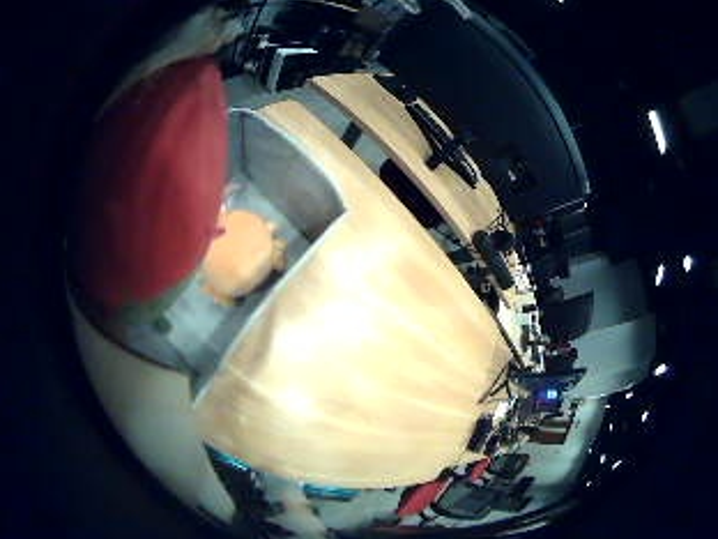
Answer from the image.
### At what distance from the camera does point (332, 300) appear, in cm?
33.8 centimetres

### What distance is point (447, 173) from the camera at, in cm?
52.5 centimetres

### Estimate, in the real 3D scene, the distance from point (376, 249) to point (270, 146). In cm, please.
29.7 centimetres

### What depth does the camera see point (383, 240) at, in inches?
16.5 inches

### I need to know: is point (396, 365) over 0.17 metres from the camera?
yes

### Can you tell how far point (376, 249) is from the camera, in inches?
15.9 inches

